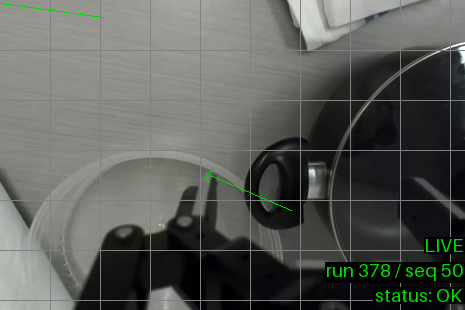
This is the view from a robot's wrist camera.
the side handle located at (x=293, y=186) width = 5.2 centimetres
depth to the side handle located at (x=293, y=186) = 27.1 centimetres
